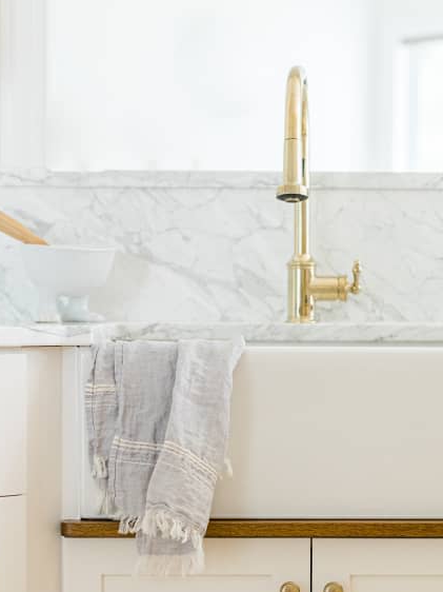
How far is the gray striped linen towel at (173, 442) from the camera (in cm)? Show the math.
Edges: (173, 339), (143, 568)
True size ≈ 30.8 cm
Size in the image = √((173 − 143)² + (568 − 339)²) = 231 px
Focal length ≈ 1270 px
Distance = focal length × true size / size in the image = 1270 × 30.8 / 231 = 169.3 cm
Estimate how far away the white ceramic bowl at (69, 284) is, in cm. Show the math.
Edges: (22, 256), (114, 256)
True size ≈ 15.5 cm
Size in the image = 114 − 22 = 92 px
Distance = focal length × true size / size in the image = 1270 × 15.5 / 92 = 214.0 cm
